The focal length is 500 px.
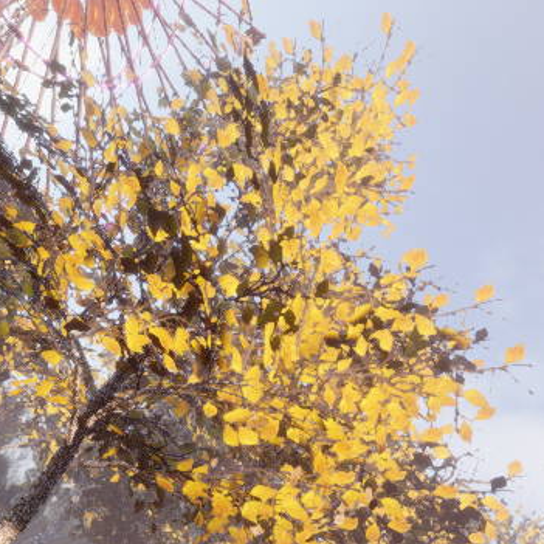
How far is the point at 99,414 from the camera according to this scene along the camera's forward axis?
10999mm

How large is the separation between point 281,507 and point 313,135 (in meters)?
9.93

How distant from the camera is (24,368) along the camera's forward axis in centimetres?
4649

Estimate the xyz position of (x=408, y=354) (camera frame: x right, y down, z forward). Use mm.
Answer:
(3203, 2020, 12883)

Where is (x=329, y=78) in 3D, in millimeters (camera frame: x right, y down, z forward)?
(1526, -5624, 14879)

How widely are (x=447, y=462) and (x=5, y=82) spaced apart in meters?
55.0

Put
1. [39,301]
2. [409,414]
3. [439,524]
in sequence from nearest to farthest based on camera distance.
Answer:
1. [39,301]
2. [409,414]
3. [439,524]

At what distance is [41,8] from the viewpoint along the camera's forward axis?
23.6 m

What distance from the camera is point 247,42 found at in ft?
136

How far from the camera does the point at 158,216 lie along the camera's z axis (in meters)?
7.34

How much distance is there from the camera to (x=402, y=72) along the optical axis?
14819 mm

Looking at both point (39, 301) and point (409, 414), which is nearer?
point (39, 301)

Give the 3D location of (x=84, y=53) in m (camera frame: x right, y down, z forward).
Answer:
(-3.79, -4.38, 9.45)

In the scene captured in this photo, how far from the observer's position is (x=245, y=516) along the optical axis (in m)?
11.7

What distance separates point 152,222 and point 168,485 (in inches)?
304

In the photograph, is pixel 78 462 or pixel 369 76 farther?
pixel 369 76

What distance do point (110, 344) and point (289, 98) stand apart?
8977 mm

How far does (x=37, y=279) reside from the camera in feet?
30.0

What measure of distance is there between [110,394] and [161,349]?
281 cm

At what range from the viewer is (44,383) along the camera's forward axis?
46.0 feet

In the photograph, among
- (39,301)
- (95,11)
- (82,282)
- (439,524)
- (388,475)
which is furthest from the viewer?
(439,524)

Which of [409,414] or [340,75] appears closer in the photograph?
[409,414]

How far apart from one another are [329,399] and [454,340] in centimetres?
388
